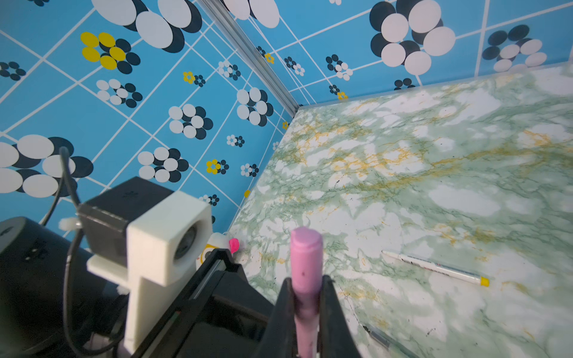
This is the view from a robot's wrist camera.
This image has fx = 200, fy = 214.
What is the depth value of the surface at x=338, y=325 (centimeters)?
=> 6.3 cm.
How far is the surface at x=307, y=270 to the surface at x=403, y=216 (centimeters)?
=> 31.4 cm.
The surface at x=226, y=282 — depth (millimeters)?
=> 144 mm.
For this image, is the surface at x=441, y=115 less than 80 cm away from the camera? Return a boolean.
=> True
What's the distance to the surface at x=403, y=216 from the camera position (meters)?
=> 0.339 m.
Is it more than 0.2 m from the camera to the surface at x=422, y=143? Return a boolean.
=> True
